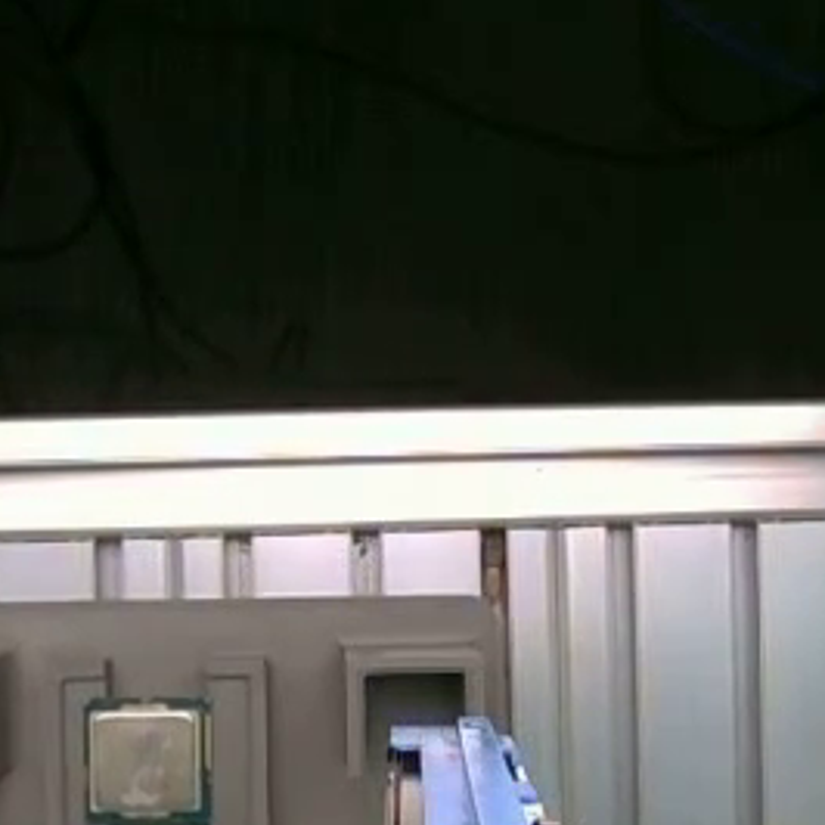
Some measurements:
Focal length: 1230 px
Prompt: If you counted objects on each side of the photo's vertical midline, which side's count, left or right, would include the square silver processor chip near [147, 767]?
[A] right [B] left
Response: [B] left

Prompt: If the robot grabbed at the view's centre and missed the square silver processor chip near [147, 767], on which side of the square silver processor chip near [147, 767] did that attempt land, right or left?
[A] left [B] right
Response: [B] right

